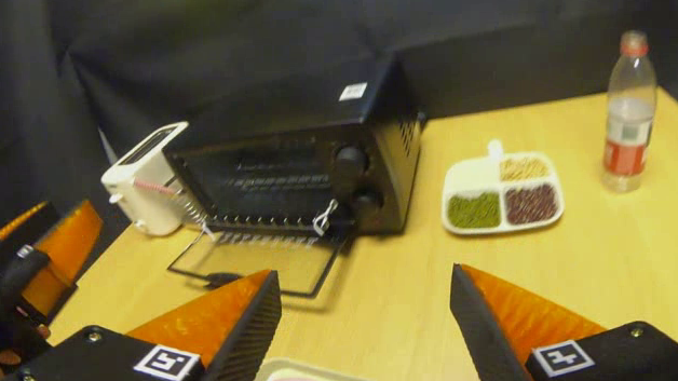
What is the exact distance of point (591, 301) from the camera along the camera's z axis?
0.266m

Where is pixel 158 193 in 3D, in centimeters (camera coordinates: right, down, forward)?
(-33.6, 2.0, 58.6)

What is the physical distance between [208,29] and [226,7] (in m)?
0.074

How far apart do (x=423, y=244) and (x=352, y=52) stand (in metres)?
0.410

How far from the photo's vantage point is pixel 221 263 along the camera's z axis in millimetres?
512

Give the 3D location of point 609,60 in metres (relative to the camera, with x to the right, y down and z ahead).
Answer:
(0.498, -0.243, 0.448)

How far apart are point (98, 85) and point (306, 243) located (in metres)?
0.802

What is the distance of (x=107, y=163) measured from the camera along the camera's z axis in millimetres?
915

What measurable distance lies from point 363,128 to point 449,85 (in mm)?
322

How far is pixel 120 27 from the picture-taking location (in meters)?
0.662

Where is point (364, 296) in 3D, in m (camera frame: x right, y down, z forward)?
(0.028, 0.143, 0.391)

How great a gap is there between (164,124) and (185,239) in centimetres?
40.6

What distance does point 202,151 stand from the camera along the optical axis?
457 mm

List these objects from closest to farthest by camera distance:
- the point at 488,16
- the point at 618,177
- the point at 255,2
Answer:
1. the point at 618,177
2. the point at 488,16
3. the point at 255,2

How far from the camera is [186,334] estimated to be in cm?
9.9

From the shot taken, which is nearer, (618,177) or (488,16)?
(618,177)

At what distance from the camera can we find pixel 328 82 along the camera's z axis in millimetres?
490

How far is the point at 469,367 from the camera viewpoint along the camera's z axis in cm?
27.0

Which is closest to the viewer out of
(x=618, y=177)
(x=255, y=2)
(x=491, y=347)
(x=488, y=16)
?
(x=491, y=347)

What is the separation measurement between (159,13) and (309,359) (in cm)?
81.8

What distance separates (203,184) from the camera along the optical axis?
0.519 meters

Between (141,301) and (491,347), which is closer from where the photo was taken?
(491,347)
